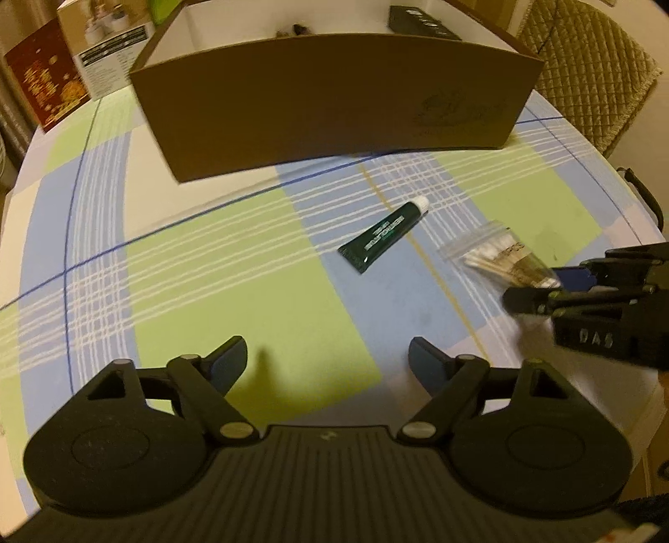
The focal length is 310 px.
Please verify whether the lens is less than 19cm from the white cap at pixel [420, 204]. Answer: no
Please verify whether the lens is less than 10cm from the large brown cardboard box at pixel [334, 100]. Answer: no
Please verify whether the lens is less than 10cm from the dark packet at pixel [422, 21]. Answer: no
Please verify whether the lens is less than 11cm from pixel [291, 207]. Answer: no
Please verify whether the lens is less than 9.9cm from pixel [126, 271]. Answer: no
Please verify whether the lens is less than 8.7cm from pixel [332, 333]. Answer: no
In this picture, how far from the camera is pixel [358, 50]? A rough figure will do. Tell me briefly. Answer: Approximately 17cm.
